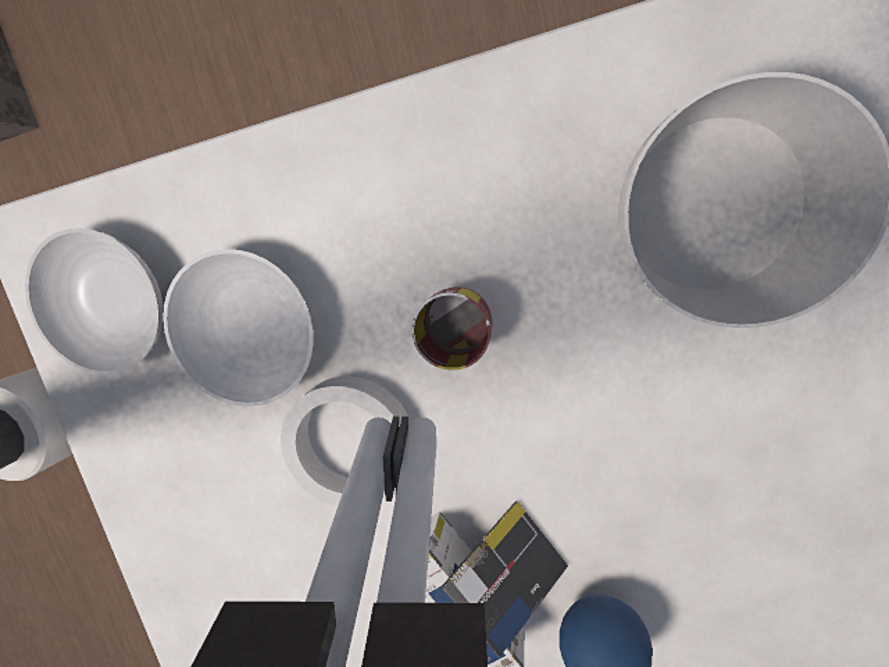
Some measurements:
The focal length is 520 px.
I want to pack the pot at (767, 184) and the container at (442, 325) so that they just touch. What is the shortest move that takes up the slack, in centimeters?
9.2cm.
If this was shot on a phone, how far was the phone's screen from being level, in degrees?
17°.
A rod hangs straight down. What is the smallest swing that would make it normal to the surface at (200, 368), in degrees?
57°.
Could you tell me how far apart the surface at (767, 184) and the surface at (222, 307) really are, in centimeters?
38.9cm.
